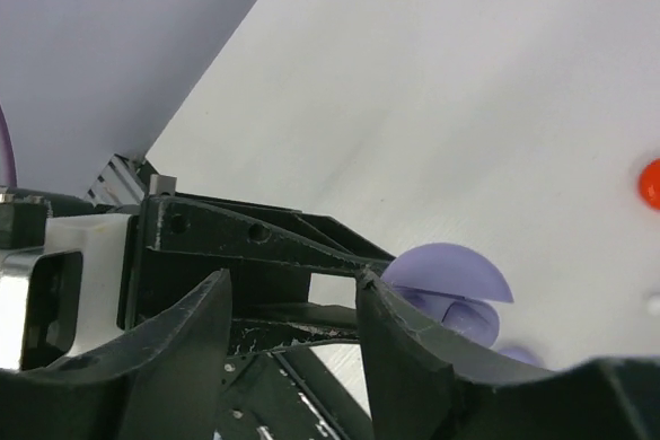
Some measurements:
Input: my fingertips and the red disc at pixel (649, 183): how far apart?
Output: 36 centimeters, roughly.
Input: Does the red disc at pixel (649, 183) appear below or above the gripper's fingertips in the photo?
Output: The red disc at pixel (649, 183) appears above the gripper's fingertips in the photo.
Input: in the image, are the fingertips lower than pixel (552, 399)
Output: No.
